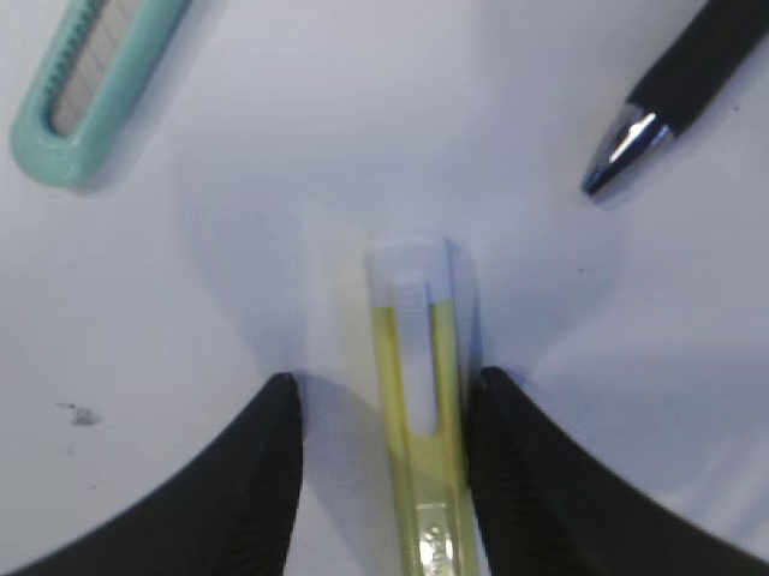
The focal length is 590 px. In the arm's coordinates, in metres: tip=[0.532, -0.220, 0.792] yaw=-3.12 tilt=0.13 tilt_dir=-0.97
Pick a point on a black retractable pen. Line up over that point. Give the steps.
Black retractable pen: pixel (674, 93)
Spot straight below the gripper: (380, 389)
Gap right in the image ≈ 0.048 m
Gap up in the image ≈ 0.059 m
Image right, in the arm's axes = (cos(yaw), sin(yaw)) = (cos(-3.12), sin(-3.12)) = (-1.000, -0.022)
Image up, in the arm's axes = (-sin(yaw), cos(yaw)) = (0.022, -1.000)
Move = gap right × image right + gap up × image up = 0.048 × (-1.000, -0.022) + 0.059 × (0.022, -1.000) = (-0.047, -0.060) m
Target = tip + move = (0.532, -0.220) + (-0.047, -0.060) = (0.485, -0.280) m
Length of the move = √((-0.047)² + (-0.060)²) = 0.076 m
Lined up before moving (within 0.02 m)? 0.076 ≥ 0.02, so no
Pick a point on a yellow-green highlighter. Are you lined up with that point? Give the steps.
Yellow-green highlighter: pixel (410, 269)
Spot straight below the gripper: (380, 389)
Gap right in the image ≈ 0.006 m
Gap up in the image ≈ 0.028 m
Image right, in the arm's axes = (cos(yaw), sin(yaw)) = (cos(-3.12), sin(-3.12)) = (-1.000, -0.022)
Image up, in the arm's axes = (-sin(yaw), cos(yaw)) = (0.022, -1.000)
Move = gap right × image right + gap up × image up = 0.006 × (-1.000, -0.022) + 0.028 × (0.022, -1.000) = (-0.005, -0.028) m
Target = tip + move = (0.532, -0.220) + (-0.005, -0.028) = (0.527, -0.248) m
Length of the move = √((-0.005)² + (-0.028)²) = 0.028 m
Lined up (within 0.02 m)? 0.028 ≥ 0.02, so no
